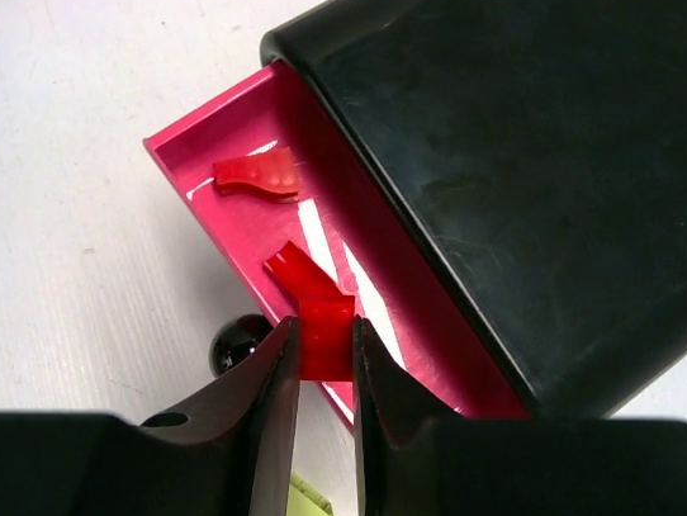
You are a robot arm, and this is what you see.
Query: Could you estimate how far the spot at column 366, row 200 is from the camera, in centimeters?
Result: roughly 19.9 centimeters
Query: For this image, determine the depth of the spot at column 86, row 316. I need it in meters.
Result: roughly 0.325 meters
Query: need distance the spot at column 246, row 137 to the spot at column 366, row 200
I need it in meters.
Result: roughly 0.058 meters
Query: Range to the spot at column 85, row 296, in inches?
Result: roughly 12.9 inches
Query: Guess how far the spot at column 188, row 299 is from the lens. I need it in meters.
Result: roughly 0.333 meters
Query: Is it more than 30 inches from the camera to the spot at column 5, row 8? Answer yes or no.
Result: no
